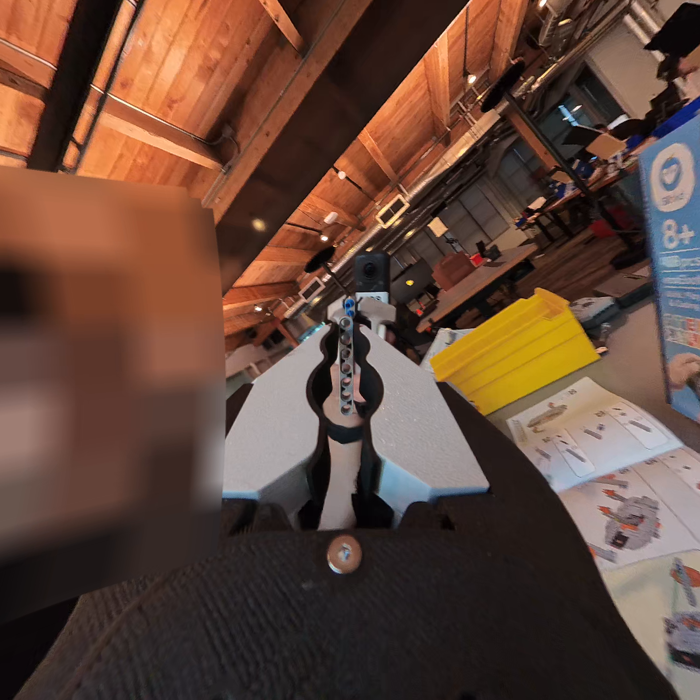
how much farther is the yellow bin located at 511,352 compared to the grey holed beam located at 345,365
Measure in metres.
0.32
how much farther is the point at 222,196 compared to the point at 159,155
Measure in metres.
0.43
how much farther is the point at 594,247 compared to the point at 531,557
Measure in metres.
3.76
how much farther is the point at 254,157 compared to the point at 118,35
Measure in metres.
1.17
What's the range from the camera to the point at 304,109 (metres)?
2.69
